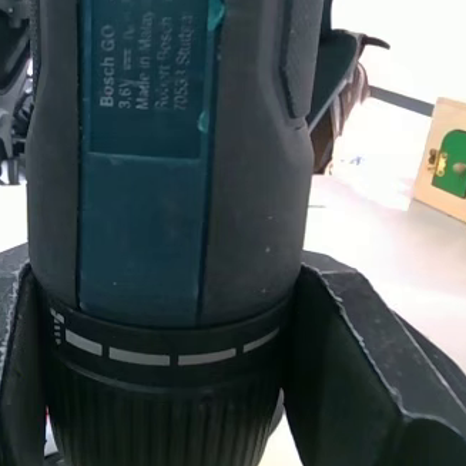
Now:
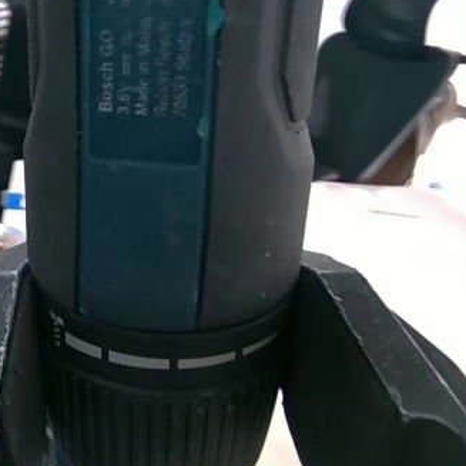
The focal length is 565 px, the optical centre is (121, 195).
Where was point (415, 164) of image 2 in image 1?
[333, 147]
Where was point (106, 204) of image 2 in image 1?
moved
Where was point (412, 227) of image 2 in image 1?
[320, 218]
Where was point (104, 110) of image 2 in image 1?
moved
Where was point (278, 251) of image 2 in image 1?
on the gripper
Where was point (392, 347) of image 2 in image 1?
on the gripper
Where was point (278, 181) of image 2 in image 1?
on the gripper
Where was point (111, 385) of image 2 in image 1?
on the gripper
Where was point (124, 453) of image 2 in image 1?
on the gripper
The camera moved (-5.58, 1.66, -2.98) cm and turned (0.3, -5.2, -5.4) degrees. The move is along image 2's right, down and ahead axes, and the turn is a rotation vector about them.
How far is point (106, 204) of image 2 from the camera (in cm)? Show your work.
In image 1: it moved, so can't triangulate
Estimated depth ~ 6.7 cm
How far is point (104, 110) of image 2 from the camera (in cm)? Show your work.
In image 1: it moved, so can't triangulate
Estimated depth ~ 6.4 cm
